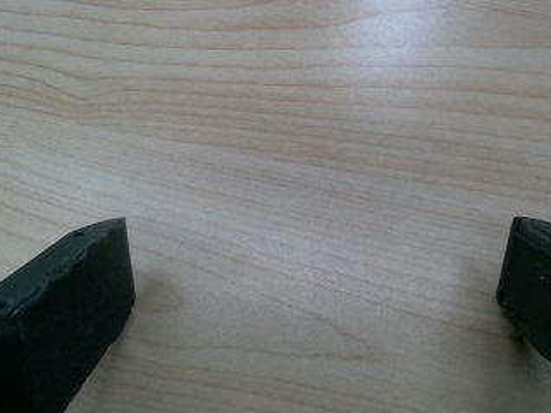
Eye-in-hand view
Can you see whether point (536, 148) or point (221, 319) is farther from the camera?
Between point (536, 148) and point (221, 319), the object deeper in the scene is point (536, 148).

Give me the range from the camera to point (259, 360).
The distance between the camera and point (259, 360) comes out to 3.6 inches.

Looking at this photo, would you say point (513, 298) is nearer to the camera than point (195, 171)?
yes

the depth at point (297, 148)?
From the lens, point (297, 148) is about 4.7 inches away.

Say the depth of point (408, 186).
The distance between the camera and point (408, 186) comes out to 4.4 inches.

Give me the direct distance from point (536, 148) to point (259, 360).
Taking depth into account, point (536, 148) and point (259, 360) are 4.2 inches apart.

